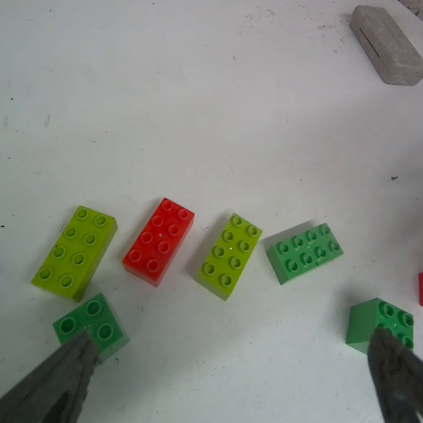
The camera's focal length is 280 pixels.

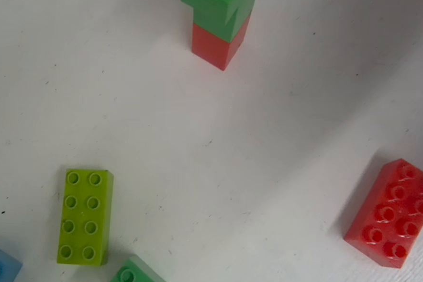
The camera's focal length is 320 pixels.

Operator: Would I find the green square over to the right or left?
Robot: left
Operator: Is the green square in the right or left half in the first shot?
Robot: right
